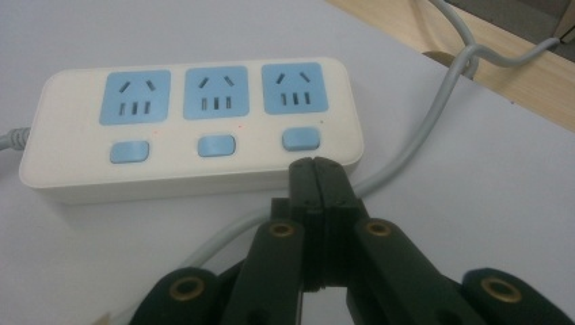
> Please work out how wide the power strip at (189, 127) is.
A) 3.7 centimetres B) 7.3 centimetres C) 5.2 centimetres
B)
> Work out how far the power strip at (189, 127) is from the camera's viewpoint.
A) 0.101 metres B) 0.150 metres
B)
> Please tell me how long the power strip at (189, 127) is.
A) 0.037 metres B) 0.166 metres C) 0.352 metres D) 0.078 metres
B)
